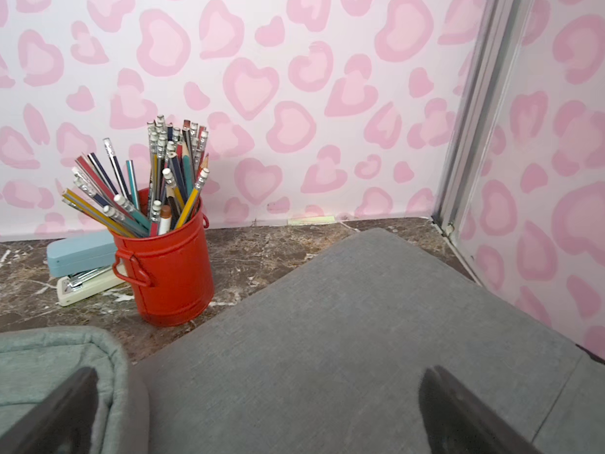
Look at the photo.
- the red pencil cup depth estimate: 331 mm
- the red pencil cup lateral side: left
